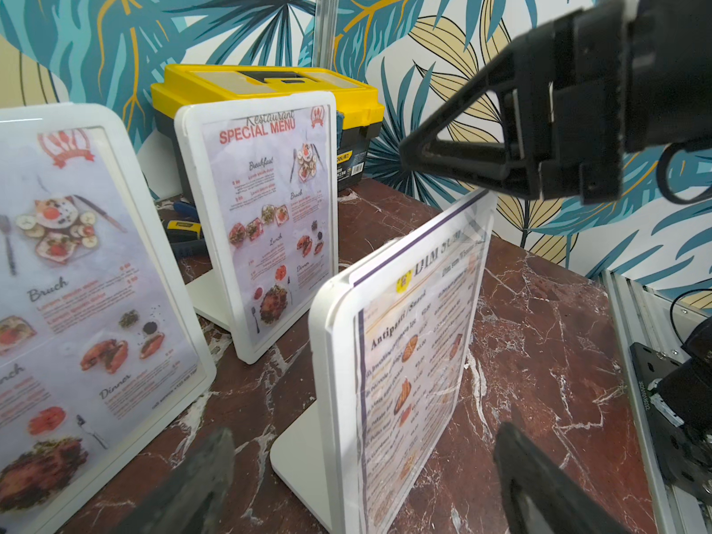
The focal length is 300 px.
- distance from camera to the spot at pixel <275, 100> (metres): 0.243
- the spot at pixel <709, 378> observed depth (metres): 0.317
- d(the spot at pixel <709, 378>, the spot at pixel <18, 31>) (metres): 0.820
- depth to the spot at pixel <38, 193> (metres): 0.158
